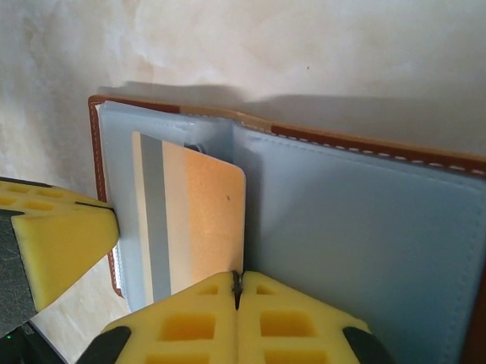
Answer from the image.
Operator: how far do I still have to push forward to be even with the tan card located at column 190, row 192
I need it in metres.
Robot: 0.017 m
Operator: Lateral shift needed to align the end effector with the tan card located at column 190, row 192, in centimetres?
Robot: 1.4 cm left
